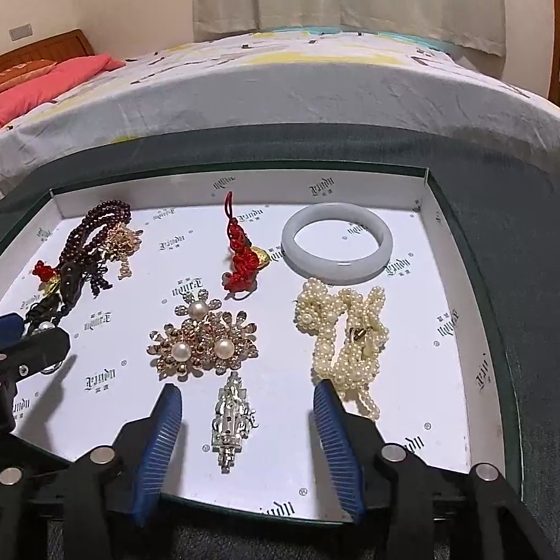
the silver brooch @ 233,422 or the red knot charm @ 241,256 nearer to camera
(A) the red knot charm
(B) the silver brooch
B
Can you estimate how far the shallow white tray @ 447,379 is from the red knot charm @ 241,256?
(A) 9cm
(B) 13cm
B
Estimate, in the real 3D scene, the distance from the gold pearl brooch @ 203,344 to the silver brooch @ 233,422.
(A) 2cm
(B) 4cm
B
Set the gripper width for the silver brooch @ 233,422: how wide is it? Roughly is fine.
2cm
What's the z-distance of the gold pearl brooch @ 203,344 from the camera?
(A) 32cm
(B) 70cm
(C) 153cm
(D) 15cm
D
